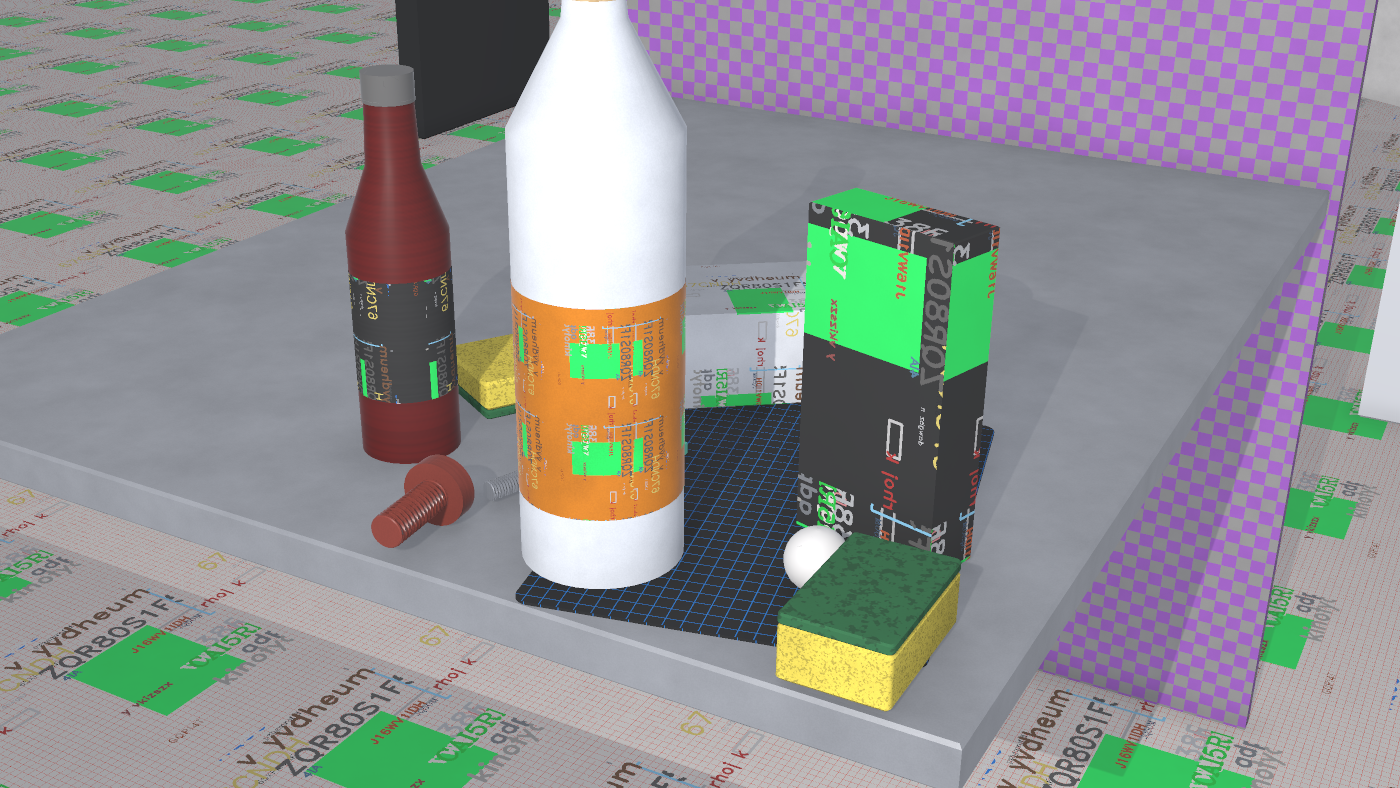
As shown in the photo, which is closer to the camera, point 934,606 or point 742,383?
point 934,606

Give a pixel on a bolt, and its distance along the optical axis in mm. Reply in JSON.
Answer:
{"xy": [426, 500], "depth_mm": 868}

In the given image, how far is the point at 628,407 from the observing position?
0.79m

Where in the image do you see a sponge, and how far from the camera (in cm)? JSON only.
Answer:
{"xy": [868, 620], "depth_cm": 73.7}

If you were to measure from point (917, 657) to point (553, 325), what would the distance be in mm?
235

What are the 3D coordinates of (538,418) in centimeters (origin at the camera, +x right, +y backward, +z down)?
(-8.1, -80.3, 1.2)

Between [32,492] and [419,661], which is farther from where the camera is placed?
[32,492]

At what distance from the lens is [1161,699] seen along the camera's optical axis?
178.7 centimetres

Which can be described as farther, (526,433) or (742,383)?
(742,383)

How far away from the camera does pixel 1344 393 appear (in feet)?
8.49

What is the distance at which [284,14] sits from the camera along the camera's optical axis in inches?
211.83

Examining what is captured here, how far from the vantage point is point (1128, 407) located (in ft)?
3.44

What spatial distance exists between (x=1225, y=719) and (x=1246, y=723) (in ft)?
0.07

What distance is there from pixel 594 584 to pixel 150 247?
2602mm

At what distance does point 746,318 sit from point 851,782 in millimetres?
796

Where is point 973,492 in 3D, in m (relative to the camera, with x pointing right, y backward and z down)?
(0.144, -0.844, 0.052)

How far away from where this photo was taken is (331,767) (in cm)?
167.4

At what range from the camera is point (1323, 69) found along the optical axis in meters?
1.47

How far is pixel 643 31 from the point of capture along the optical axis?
1805 mm
